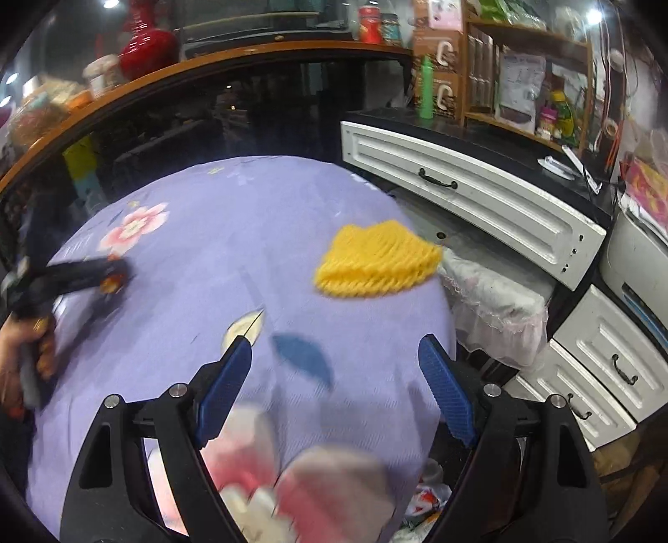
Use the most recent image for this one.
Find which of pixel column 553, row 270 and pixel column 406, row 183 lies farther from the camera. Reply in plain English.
Pixel column 406, row 183, it's more distant.
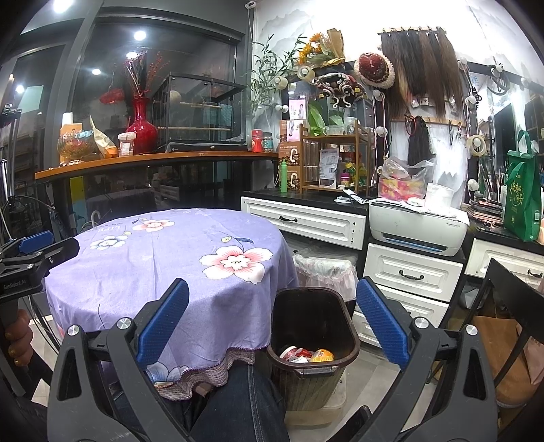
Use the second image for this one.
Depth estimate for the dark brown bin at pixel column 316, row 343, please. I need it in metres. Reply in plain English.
It's roughly 0.627 m from the lens.
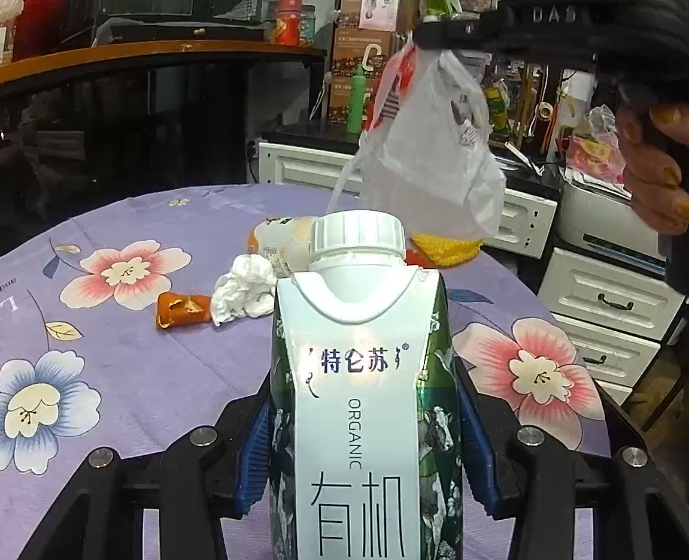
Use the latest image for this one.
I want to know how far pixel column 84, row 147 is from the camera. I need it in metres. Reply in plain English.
About 1.353 m.
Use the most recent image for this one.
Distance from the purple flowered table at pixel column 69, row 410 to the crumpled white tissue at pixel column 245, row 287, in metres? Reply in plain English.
Estimated: 0.202 m.
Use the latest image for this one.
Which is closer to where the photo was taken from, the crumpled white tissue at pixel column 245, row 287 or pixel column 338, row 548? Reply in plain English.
It looks like pixel column 338, row 548 is nearer.
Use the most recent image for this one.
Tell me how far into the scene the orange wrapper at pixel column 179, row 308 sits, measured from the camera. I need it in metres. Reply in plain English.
0.316 m from the camera.
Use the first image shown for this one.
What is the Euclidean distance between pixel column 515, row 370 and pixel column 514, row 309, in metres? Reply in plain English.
Best guess: 0.234 m.
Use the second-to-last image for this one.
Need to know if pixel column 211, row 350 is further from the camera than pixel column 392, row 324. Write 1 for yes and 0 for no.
1
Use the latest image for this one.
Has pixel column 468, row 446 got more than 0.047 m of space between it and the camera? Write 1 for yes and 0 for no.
1
